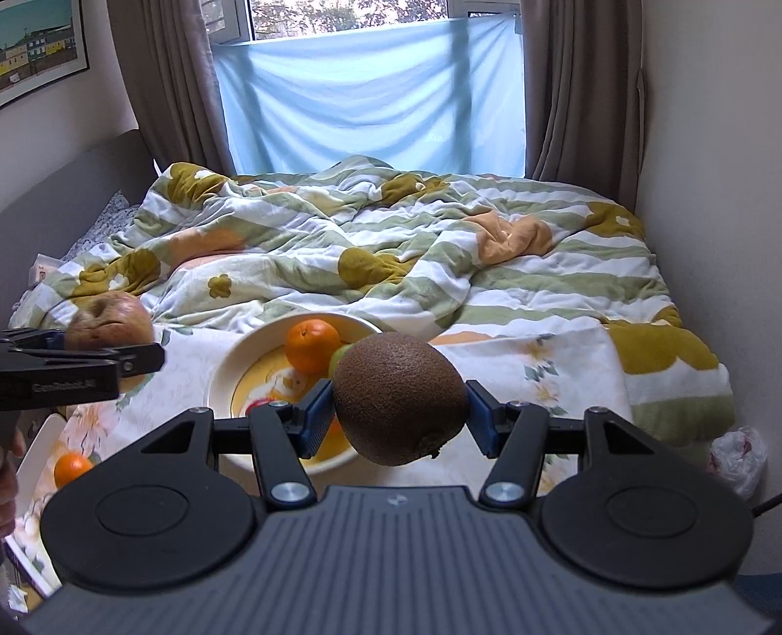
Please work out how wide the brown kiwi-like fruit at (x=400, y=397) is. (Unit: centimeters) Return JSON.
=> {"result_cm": 4.4}
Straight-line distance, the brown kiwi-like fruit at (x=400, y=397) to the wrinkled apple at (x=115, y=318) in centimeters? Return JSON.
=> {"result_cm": 18.3}
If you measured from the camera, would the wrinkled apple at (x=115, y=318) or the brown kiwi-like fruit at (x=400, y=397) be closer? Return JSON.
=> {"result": "brown kiwi-like fruit"}
